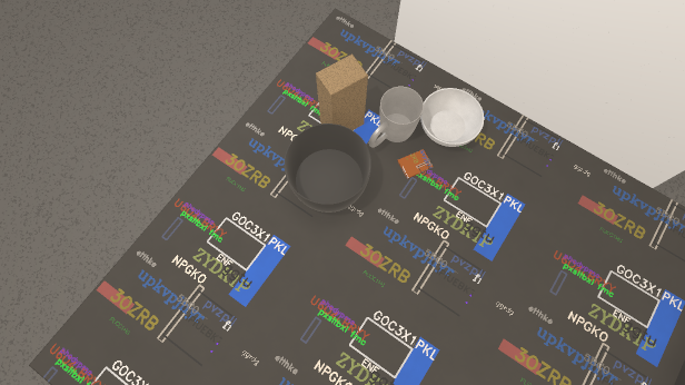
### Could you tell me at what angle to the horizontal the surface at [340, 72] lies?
Roughly 0°.

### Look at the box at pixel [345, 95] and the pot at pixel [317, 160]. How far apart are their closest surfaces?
Roughly 0.6cm.

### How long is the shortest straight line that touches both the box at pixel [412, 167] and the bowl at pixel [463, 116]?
Roughly 2.4cm.

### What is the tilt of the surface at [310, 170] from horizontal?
Roughly 0°.

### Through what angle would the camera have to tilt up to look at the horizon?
Roughly 71°.

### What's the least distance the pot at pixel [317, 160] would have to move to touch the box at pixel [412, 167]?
Roughly 6.6cm.

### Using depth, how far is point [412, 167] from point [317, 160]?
Roughly 17.0cm.

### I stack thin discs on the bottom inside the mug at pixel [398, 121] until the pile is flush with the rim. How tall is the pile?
Roughly 8.3cm.

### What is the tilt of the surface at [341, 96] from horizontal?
Roughly 89°.

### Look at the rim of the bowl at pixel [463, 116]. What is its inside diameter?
Roughly 10.7cm.

